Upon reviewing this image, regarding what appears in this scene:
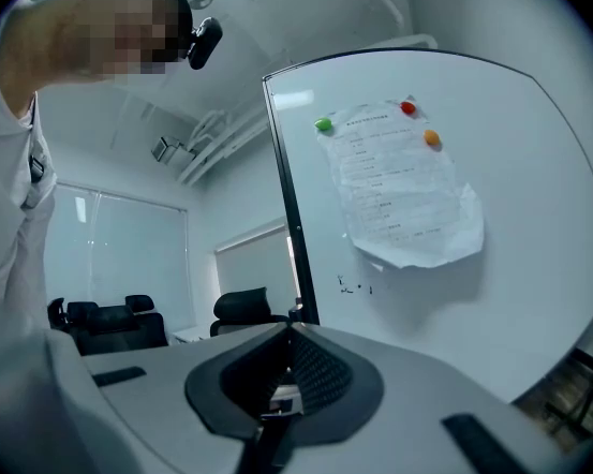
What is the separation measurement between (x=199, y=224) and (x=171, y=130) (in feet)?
4.855

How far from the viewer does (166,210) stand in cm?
169.6

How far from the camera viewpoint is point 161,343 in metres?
1.165

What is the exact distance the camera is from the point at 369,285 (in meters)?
0.196

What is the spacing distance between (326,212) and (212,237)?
77.12 inches

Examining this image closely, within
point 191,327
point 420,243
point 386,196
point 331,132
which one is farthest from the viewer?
point 191,327

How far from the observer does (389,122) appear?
225 mm

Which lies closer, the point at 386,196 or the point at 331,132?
the point at 386,196

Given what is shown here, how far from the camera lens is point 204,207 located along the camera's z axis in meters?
2.042

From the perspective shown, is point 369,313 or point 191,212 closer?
point 369,313

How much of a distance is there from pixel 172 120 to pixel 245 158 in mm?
1452

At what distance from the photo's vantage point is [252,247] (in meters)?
1.628

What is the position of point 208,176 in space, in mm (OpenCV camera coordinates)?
(-1246, -887, 2073)

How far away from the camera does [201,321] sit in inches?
67.58

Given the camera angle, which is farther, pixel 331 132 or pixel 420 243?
pixel 331 132

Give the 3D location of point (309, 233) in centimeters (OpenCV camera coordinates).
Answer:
(1.8, -0.5, 22.9)

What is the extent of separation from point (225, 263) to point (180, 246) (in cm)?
67.9

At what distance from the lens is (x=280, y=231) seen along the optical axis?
151.6 centimetres

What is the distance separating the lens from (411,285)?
182 mm

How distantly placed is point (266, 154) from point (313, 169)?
1.593 metres

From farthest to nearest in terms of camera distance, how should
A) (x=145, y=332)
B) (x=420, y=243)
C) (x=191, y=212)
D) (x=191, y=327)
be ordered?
(x=191, y=212) → (x=191, y=327) → (x=145, y=332) → (x=420, y=243)

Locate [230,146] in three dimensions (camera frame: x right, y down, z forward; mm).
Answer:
(-742, -1047, 1641)

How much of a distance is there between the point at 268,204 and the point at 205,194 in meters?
1.205
